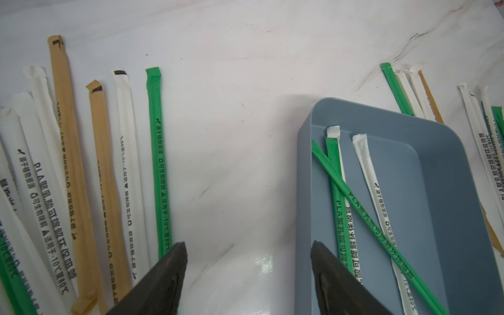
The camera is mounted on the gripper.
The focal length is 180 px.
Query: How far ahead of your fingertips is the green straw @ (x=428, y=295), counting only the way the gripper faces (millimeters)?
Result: 27 millimeters.
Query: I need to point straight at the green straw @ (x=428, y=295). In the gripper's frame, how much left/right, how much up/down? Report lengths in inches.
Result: Right: 6.5 inches; down: 3.8 inches.
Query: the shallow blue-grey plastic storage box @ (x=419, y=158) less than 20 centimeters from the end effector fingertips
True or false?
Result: False.
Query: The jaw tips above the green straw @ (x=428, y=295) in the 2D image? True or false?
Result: True.
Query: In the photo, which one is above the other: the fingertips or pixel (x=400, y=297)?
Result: The fingertips.
